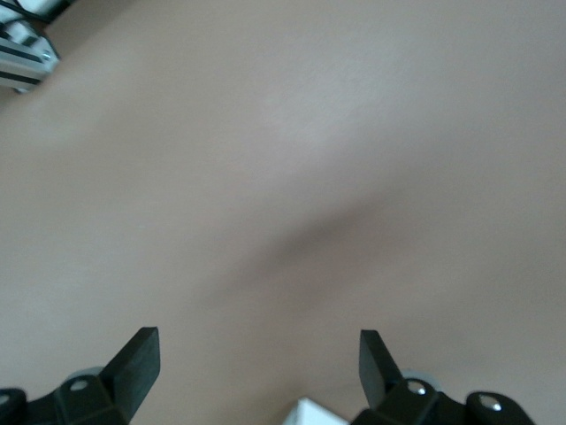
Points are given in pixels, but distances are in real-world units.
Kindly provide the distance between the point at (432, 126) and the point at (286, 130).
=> About 174mm.
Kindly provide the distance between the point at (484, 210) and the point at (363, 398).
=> About 310mm.
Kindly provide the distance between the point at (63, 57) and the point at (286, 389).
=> About 547mm.
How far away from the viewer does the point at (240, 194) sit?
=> About 449mm.
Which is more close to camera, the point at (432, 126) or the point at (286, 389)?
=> The point at (432, 126).
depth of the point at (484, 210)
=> About 416mm.
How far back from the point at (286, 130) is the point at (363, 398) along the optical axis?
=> About 65mm.
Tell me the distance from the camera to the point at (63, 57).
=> About 440mm.
